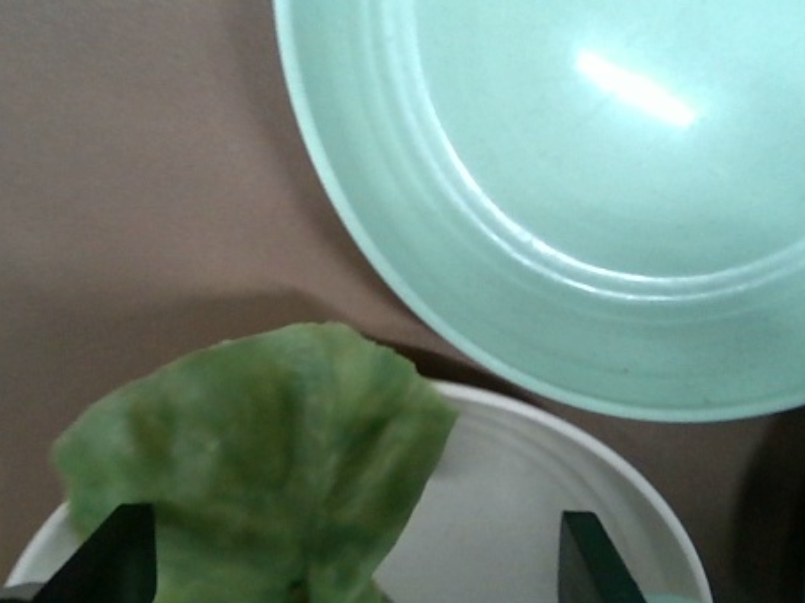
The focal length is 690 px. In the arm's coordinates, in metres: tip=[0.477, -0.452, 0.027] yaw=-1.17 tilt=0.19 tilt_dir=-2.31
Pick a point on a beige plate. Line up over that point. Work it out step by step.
Beige plate: pixel (539, 500)
Where the gripper would land: (358, 544)
Offset right in the image: about 0.050 m
Offset up in the image: about -0.007 m (measured parallel to the ground, though from here the point appears above the landing spot)
Image right, in the arm's axes = (cos(yaw), sin(yaw)) = (cos(-1.17), sin(-1.17)) = (0.390, -0.921)
Image up, in the arm's axes = (-sin(yaw), cos(yaw)) = (0.921, 0.390)
Move = offset right * image right + offset up * image up = 0.050 * (0.390, -0.921) + (-0.007) * (0.921, 0.390) = (0.013, -0.049) m
Goal = tip + move = (0.477, -0.452) + (0.013, -0.049) = (0.490, -0.501) m
Length of the move = sqrt(0.013^2 + (-0.049)^2) = 0.051 m
Lined up before the move (within 0.02 m)? 0.051 >= 0.02, so no
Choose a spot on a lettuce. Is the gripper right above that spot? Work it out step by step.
Lettuce: pixel (263, 500)
Where the gripper would land: (358, 544)
Offset right in the image: about -0.020 m
Offset up in the image: about 0.019 m
Image right, in the arm's axes = (cos(yaw), sin(yaw)) = (cos(-1.17), sin(-1.17)) = (0.390, -0.921)
Image up, in the arm's axes = (-sin(yaw), cos(yaw)) = (0.921, 0.390)
Move = offset right * image right + offset up * image up = -0.020 * (0.390, -0.921) + 0.019 * (0.921, 0.390) = (0.010, 0.026) m
Goal = tip + move = (0.477, -0.452) + (0.010, 0.026) = (0.487, -0.426) m
Length of the move = sqrt(0.010^2 + 0.026^2) = 0.028 m
Lined up (within 0.02 m)? 0.028 >= 0.02, so no
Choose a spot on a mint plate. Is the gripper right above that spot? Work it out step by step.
Mint plate: pixel (629, 116)
Where the gripper would land: (358, 544)
Offset right in the image: about 0.070 m
Offset up in the image: about 0.098 m
Image right, in the arm's axes = (cos(yaw), sin(yaw)) = (cos(-1.17), sin(-1.17)) = (0.390, -0.921)
Image up, in the arm's axes = (-sin(yaw), cos(yaw)) = (0.921, 0.390)
Move = offset right * image right + offset up * image up = 0.070 * (0.390, -0.921) + 0.098 * (0.921, 0.390) = (0.118, -0.026) m
Goal = tip + move = (0.477, -0.452) + (0.118, -0.026) = (0.595, -0.478) m
Length of the move = sqrt(0.118^2 + (-0.026)^2) = 0.121 m
Lined up (within 0.02 m)? 0.121 >= 0.02, so no
